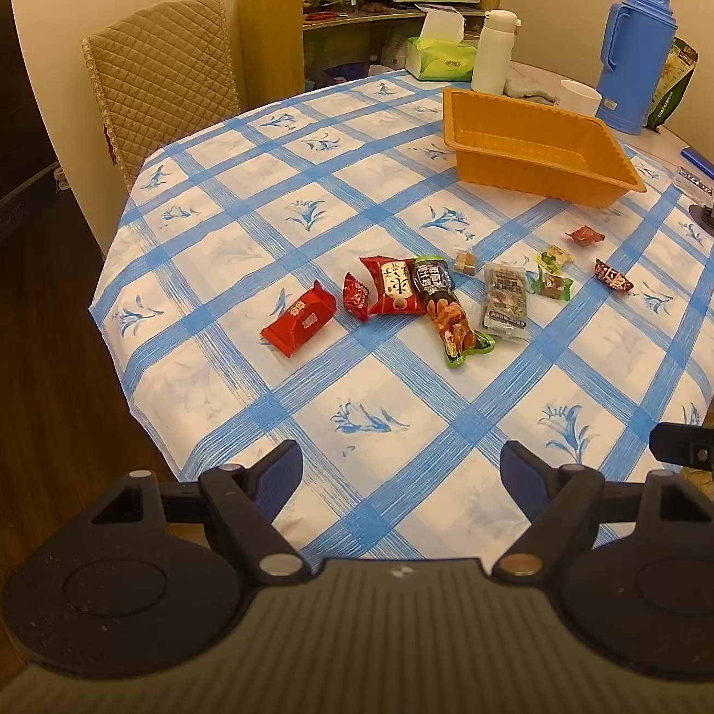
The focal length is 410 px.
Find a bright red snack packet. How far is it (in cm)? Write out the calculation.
Pixel: (312, 311)
Edge pixels: (274, 345), (330, 293)
Size in pixels = sqrt((330 - 274)^2 + (345 - 293)^2) = 76 px
True size: about 6.5 cm
Depth = focal length * true size / size in pixels = 410 * 6.5 / 76 = 35.1 cm
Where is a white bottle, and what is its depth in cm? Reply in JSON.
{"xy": [498, 33], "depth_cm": 58.8}
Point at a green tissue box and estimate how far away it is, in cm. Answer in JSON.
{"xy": [434, 60], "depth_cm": 68.1}
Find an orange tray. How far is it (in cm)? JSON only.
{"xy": [529, 165], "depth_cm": 45.1}
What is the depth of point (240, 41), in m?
1.06
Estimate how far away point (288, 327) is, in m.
0.33
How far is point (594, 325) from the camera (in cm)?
38.6
